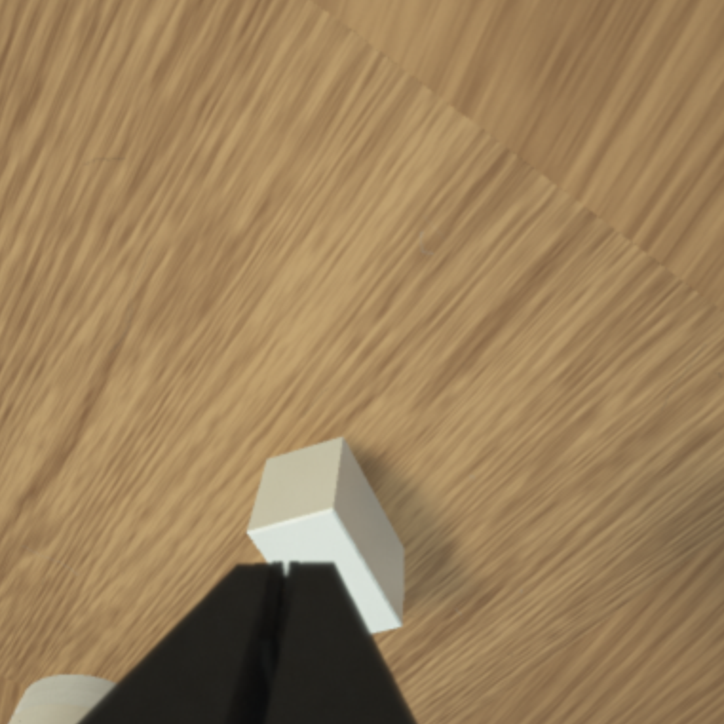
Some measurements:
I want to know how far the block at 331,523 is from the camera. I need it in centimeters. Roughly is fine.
22 cm
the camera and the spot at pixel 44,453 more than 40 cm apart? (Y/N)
N
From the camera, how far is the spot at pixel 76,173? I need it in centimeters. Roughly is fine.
20 cm
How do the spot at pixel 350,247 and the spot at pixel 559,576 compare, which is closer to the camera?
the spot at pixel 350,247
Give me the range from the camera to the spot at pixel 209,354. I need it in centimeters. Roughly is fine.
24 cm
